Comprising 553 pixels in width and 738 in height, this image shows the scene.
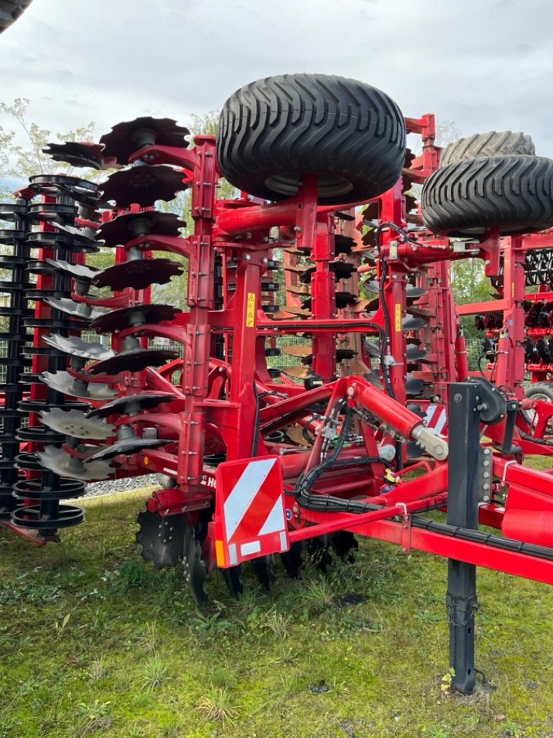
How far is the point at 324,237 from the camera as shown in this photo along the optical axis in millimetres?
5617

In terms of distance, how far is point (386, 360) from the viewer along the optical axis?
4.38m

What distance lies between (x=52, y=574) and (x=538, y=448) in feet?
11.4

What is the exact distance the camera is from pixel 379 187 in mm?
2897

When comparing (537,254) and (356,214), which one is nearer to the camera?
(356,214)

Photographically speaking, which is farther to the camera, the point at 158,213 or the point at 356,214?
the point at 356,214

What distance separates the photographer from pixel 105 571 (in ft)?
13.5

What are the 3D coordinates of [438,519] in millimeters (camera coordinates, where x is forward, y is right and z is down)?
(5334, 1433, 1325)

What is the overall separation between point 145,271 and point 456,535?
232 centimetres

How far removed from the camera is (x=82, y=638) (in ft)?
10.5

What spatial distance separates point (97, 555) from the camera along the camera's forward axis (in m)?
4.42

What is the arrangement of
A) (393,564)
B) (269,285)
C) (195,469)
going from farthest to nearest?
(269,285)
(393,564)
(195,469)

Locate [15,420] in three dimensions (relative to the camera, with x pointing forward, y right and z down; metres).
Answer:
(4.57, -1.95, 0.38)

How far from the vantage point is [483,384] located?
260 centimetres

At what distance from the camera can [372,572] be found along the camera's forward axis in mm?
4079

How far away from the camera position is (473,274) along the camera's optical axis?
87.8ft

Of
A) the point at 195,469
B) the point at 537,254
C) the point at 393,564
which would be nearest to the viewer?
the point at 195,469

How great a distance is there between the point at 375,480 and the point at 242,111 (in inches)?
88.0

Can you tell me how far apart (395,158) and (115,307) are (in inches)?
86.1

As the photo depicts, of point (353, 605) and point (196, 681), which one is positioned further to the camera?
point (353, 605)

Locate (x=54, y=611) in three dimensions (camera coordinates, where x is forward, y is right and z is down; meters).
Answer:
(3.50, -1.27, 1.39)

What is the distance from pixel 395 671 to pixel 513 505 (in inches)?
41.9

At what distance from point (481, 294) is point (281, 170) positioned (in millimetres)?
25980
